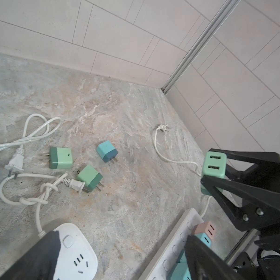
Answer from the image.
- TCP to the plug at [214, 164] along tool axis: 11 centimetres
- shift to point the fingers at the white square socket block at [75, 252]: left by 8 centimetres and down by 17 centimetres
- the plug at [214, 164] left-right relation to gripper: right
